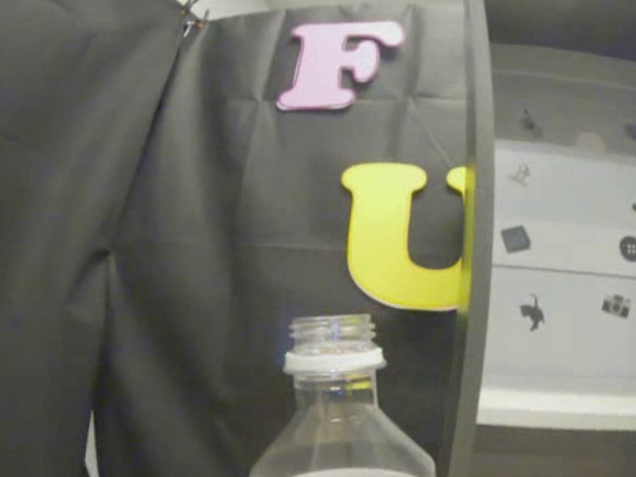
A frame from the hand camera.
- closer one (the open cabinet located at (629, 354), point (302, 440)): point (302, 440)
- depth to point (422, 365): 75.6 centimetres
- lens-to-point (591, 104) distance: 58.3 centimetres
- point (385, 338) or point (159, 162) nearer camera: point (385, 338)
